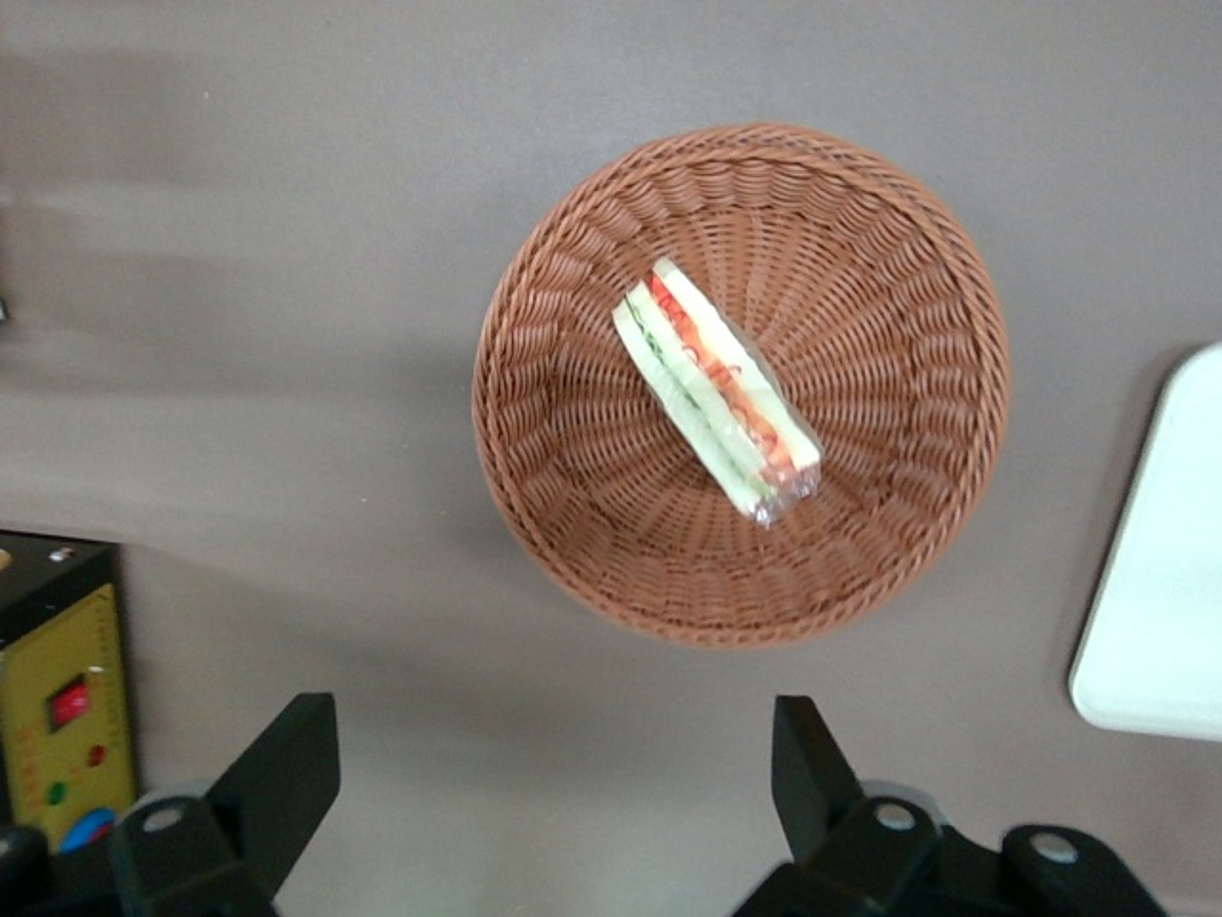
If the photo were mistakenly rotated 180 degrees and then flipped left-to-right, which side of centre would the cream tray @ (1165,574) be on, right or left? right
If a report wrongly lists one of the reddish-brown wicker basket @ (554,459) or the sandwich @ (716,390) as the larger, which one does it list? the sandwich
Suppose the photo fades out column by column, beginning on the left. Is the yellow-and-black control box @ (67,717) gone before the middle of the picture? yes
